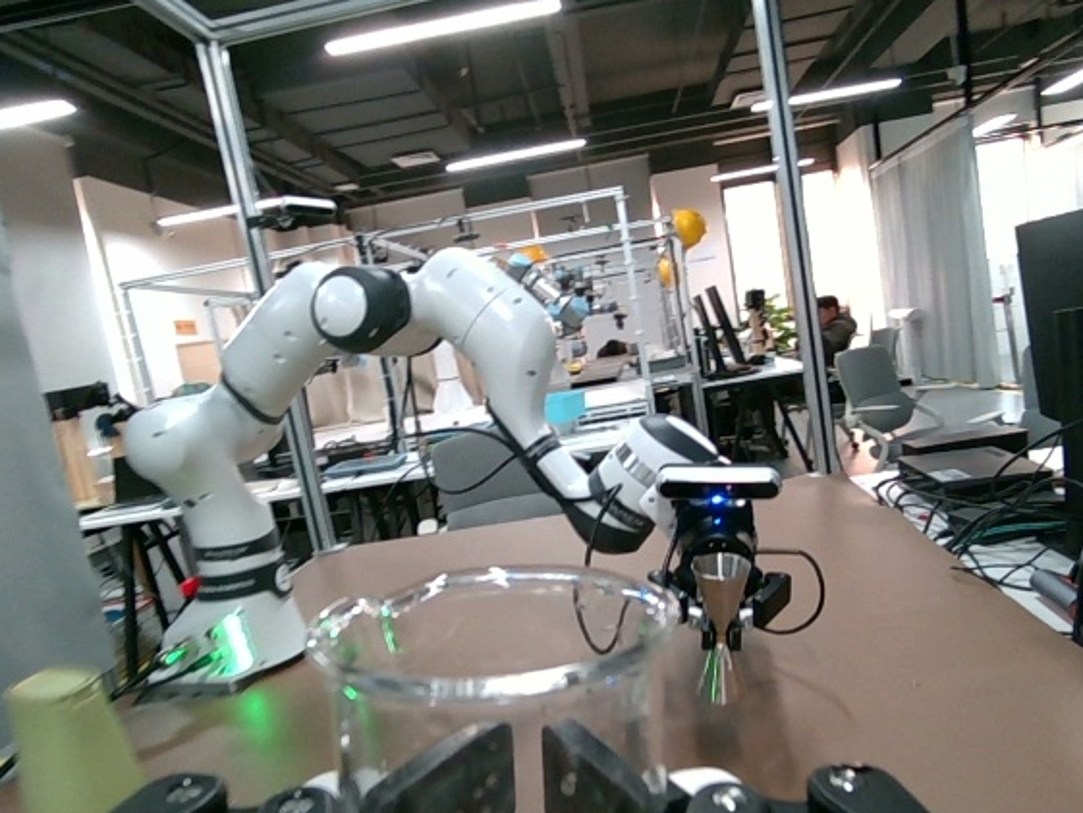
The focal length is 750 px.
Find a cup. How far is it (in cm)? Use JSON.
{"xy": [502, 775], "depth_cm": 9.4}
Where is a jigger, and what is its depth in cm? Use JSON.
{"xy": [721, 572], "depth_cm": 70.2}
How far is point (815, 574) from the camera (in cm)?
107.5
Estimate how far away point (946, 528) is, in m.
1.203
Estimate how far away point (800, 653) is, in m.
0.852
